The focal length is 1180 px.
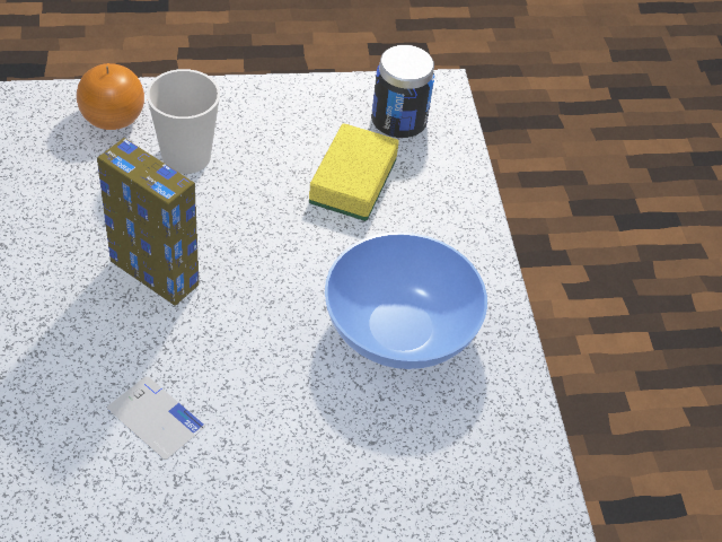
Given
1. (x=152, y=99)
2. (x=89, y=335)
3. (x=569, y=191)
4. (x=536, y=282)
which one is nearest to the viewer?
(x=89, y=335)

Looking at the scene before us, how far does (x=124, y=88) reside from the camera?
53.74 inches

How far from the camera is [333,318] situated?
118.7 cm

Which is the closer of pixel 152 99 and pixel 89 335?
pixel 89 335

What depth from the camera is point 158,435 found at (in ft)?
3.775

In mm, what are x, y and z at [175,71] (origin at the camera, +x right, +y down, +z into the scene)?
(-211, -226, 1340)

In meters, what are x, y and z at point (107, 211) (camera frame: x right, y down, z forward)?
(-0.261, -0.061, 1.216)

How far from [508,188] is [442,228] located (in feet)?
4.526

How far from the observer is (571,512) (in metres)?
1.134

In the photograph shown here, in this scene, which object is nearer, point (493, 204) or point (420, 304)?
point (420, 304)

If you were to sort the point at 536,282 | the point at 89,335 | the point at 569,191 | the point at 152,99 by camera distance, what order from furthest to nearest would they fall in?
1. the point at 569,191
2. the point at 536,282
3. the point at 152,99
4. the point at 89,335

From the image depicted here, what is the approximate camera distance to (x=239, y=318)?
4.099 ft

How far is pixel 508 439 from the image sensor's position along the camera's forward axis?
118.0cm

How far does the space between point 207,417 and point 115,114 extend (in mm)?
404

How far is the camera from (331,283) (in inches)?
48.39

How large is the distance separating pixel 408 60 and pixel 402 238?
24.5 centimetres

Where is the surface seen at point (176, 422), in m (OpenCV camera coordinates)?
(-0.182, 0.149, 1.161)

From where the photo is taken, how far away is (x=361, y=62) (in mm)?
2941

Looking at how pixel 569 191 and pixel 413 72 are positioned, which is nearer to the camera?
pixel 413 72

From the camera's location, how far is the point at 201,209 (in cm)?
134.3

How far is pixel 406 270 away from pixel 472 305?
0.087 m

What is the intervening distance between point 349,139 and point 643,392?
47.66 inches

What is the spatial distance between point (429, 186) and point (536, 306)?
1.146 metres
